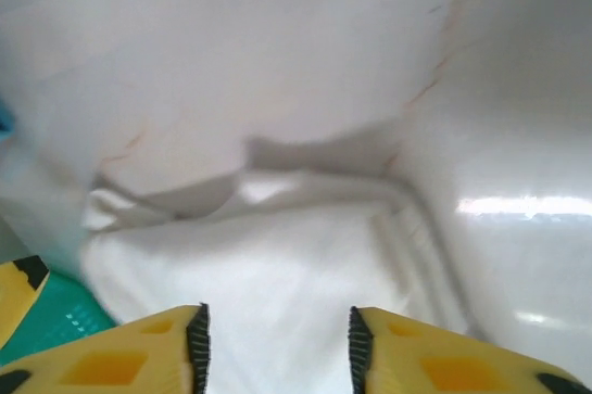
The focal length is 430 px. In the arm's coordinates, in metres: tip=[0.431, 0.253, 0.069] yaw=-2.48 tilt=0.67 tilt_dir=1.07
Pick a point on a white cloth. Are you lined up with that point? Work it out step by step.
White cloth: pixel (267, 233)
Going straight down, the gripper lands at: (384, 194)
Offset right in the picture ≈ -0.038 m
Offset up in the picture ≈ -0.035 m
Picture right, in the arm's axes = (cos(yaw), sin(yaw)) = (cos(-2.48), sin(-2.48)) = (-0.789, -0.614)
Picture up, in the arm's axes = (-sin(yaw), cos(yaw)) = (0.614, -0.789)
Move = offset right × picture right + offset up × picture up = -0.038 × (-0.789, -0.614) + (-0.035) × (0.614, -0.789) = (0.008, 0.051) m
New position = tip + move = (0.431, 0.253) + (0.008, 0.051) = (0.439, 0.304) m
Distance to move = √(0.008² + 0.051²) = 0.052 m
Lined up (within 0.02 m)? 0.052 ≥ 0.02, so no
